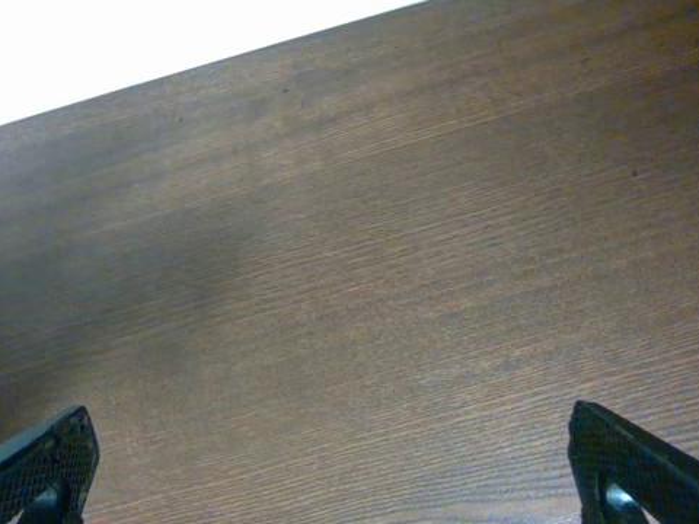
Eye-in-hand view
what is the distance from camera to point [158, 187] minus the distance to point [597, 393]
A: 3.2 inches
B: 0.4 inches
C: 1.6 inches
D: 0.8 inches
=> A
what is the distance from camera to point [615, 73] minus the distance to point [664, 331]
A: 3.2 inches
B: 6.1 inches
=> A
